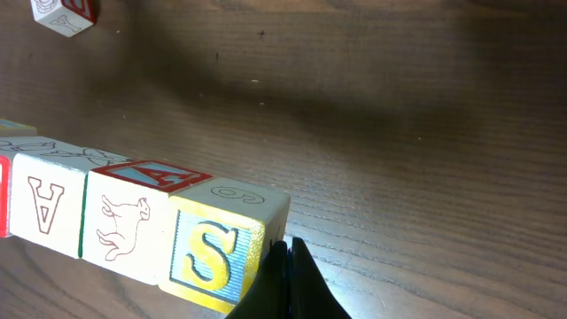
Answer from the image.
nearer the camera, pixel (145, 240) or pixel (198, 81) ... pixel (145, 240)
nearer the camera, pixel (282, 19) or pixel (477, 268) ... pixel (477, 268)
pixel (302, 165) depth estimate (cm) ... 19.5
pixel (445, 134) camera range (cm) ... 17.1
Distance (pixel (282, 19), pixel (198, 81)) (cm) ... 7.7
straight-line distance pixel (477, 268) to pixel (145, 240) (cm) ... 17.7
